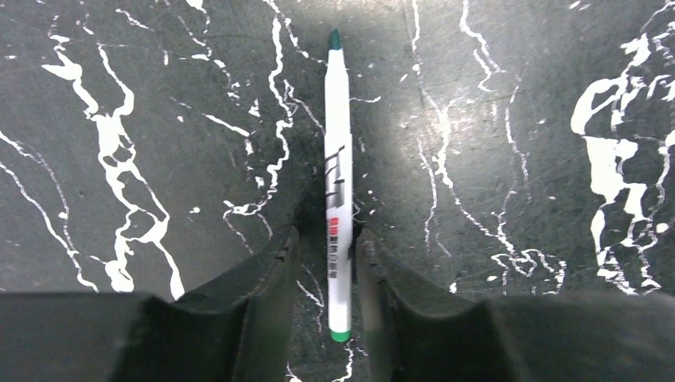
Can you tell how far the slim white green-tipped pen is from the camera?
Answer:
133mm.
need width of the slim white green-tipped pen
Answer:
My estimate is 11mm.
